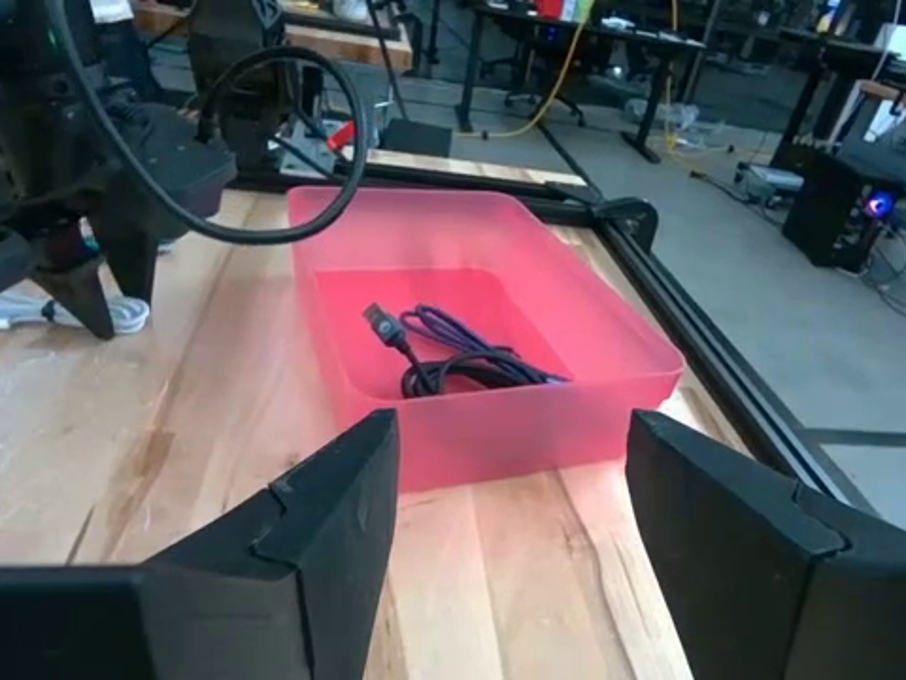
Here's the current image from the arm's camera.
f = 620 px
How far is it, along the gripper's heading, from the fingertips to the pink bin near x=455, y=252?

About 428 mm

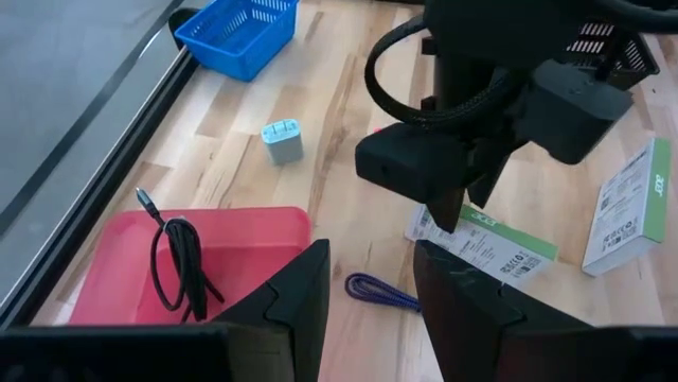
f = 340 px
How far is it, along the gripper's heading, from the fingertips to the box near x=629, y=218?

About 173 mm

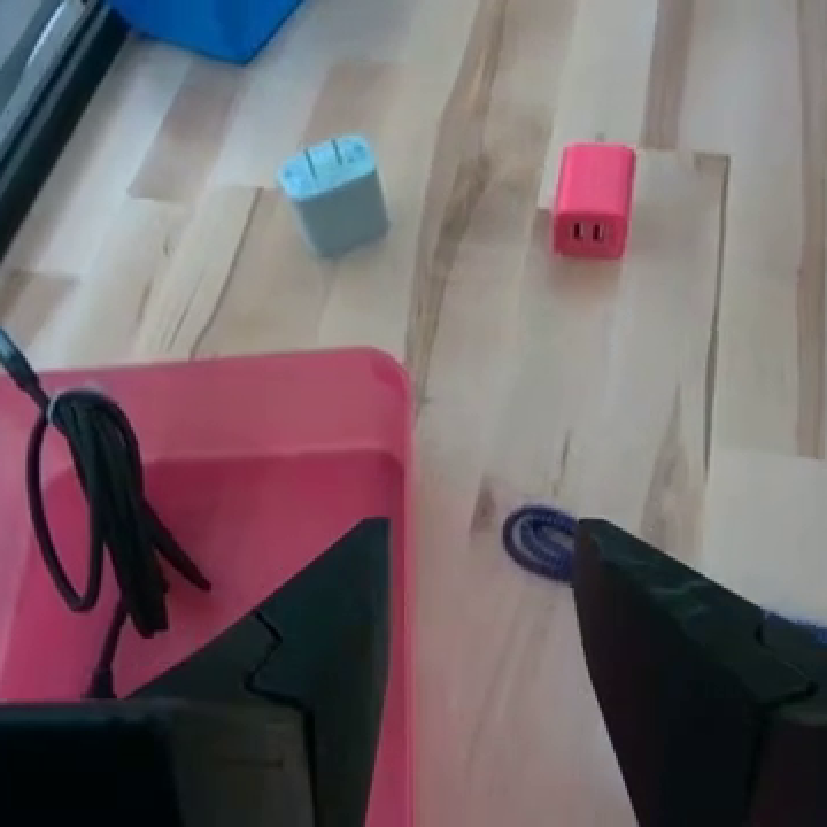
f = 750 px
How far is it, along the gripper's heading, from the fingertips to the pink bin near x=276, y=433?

About 194 mm

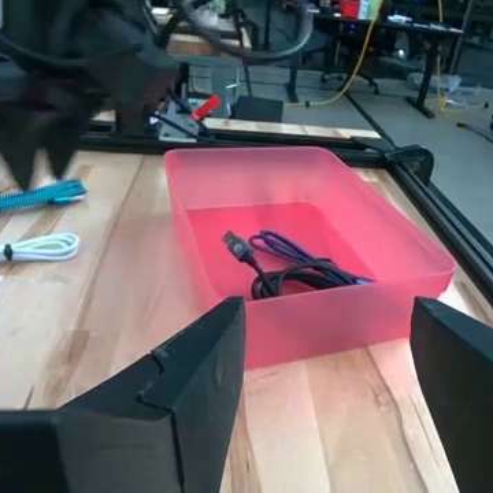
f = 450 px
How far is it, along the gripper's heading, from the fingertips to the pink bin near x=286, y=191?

About 426 mm

